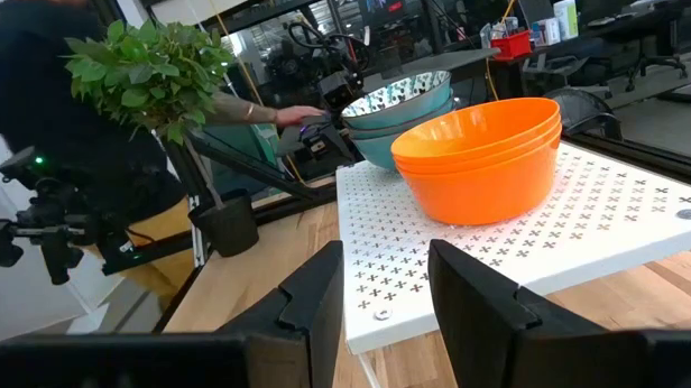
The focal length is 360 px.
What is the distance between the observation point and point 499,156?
0.209 metres

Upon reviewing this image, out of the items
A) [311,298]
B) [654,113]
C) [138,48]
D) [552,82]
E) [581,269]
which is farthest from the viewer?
[552,82]

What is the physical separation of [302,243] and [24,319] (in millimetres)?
2335

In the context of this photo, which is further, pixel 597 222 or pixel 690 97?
pixel 690 97

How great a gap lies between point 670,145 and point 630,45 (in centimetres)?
174.4

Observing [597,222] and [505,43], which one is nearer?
[597,222]

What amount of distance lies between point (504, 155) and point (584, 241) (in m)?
0.064

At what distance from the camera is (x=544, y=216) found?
22.9 centimetres

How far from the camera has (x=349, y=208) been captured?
35.2cm

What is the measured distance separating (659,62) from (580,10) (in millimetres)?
1664

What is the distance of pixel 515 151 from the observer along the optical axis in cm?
20.9

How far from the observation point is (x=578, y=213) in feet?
0.724

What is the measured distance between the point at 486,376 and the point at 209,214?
0.662 m

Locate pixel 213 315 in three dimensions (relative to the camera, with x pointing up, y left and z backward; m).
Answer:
(-0.172, 0.186, -0.518)

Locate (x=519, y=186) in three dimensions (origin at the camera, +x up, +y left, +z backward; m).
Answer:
(0.004, -0.108, -0.221)

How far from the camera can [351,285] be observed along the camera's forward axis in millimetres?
232

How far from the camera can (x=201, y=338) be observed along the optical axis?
0.036m

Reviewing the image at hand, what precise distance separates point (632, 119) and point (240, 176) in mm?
3198

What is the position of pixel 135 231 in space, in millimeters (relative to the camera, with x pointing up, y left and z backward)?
(-86, 483, -845)

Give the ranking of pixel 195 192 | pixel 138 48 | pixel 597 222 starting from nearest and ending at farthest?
pixel 597 222 → pixel 138 48 → pixel 195 192

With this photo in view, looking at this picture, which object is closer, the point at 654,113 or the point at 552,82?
the point at 654,113

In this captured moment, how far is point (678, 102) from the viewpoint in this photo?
2.748 m

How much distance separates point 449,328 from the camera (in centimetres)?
8.7
